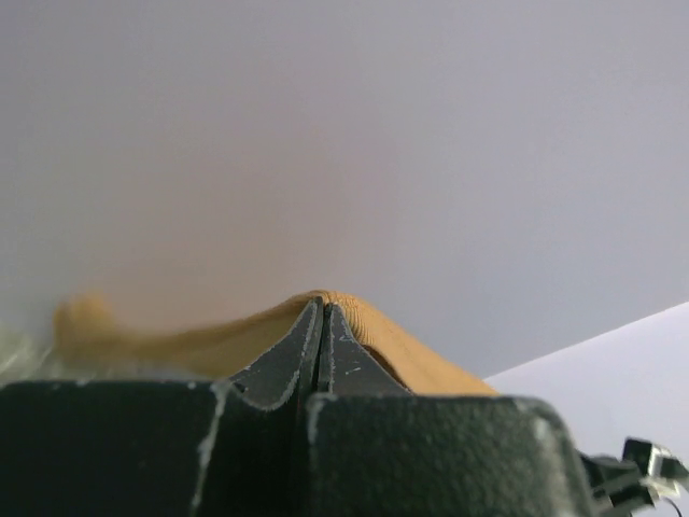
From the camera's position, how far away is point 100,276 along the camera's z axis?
0.49 metres

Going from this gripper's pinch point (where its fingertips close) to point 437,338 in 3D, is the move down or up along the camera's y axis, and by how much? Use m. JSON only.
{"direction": "down", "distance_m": 0.123}

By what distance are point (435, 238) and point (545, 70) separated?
230 mm

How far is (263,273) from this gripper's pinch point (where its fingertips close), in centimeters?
40.5

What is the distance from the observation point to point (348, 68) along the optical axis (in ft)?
1.20

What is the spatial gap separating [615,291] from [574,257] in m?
0.18

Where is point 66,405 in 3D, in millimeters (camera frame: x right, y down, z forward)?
(-22, 11, 33)

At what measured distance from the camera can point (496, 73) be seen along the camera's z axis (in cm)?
39.9

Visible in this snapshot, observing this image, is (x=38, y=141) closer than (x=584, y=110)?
Yes

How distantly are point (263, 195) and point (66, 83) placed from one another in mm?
194

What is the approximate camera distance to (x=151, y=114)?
0.36 meters

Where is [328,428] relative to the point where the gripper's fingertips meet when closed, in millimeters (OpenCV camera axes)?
(5, -5, -117)

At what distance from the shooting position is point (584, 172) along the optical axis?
52.3 centimetres

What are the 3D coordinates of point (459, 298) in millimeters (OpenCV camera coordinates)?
(188, 61, 683)

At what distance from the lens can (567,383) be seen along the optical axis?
0.86m

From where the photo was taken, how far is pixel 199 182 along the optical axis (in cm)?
42.2

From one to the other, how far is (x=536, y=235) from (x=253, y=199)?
0.40 metres

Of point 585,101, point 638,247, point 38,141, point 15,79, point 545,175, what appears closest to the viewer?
point 15,79

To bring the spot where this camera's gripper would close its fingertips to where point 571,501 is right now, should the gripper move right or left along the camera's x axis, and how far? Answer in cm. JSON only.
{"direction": "right", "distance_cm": 2.2}

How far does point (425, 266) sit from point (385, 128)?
241 millimetres

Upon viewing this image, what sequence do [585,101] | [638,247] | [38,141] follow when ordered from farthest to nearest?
[638,247]
[585,101]
[38,141]

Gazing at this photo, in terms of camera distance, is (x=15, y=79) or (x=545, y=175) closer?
(x=15, y=79)

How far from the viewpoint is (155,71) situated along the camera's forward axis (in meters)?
0.34

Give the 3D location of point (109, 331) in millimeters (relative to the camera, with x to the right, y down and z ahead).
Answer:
(-310, 93, 554)

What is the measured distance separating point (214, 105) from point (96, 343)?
0.38 metres

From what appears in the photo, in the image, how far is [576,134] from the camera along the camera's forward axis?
475 millimetres
